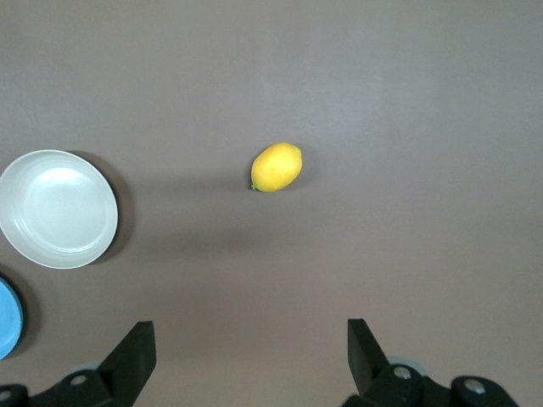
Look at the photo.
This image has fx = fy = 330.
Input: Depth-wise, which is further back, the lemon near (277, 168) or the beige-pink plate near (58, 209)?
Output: The beige-pink plate sits farther back.
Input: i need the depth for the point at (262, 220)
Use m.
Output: Roughly 0.558 meters from the viewpoint.
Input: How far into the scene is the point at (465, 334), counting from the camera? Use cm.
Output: The camera is 59.2 centimeters from the point at (465, 334).
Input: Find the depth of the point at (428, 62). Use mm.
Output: It's roughly 507 millimeters from the lens.
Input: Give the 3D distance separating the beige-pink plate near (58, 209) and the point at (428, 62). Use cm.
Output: I'd say 65.0 centimeters.
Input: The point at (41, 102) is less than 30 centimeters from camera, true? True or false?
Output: false
